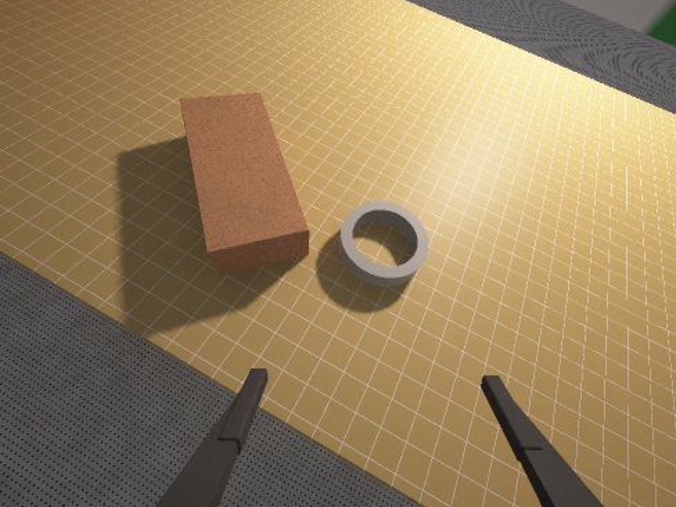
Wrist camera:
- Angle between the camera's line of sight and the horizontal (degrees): 61
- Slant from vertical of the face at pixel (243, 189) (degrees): 90
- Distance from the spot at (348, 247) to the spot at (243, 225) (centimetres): 10.9
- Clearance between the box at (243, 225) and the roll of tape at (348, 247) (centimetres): 3.6
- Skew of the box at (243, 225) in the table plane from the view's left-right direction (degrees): 71
